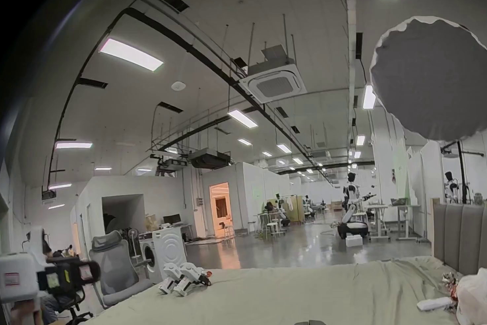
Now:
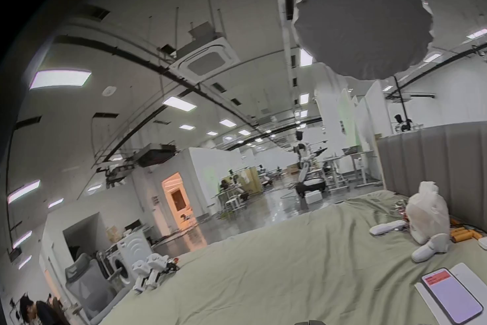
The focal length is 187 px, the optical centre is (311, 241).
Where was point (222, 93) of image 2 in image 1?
[284, 118]
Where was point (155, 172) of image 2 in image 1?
[206, 176]
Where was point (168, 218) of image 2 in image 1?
[207, 221]
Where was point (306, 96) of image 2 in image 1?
[362, 138]
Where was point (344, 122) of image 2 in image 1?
[396, 171]
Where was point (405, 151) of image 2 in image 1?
[463, 225]
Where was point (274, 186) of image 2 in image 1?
[315, 219]
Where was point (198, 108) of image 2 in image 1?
[259, 127]
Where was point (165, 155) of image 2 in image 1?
[219, 162]
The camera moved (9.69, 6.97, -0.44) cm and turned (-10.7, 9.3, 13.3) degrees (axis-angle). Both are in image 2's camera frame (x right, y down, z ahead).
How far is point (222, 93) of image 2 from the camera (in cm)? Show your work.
Same point in image 1: (284, 118)
Lens distortion: too large to triangulate
Depth by eye: about 542.5 cm
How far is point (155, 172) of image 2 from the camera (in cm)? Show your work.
Same point in image 1: (206, 176)
Lens distortion: too large to triangulate
Depth by eye: about 560.3 cm
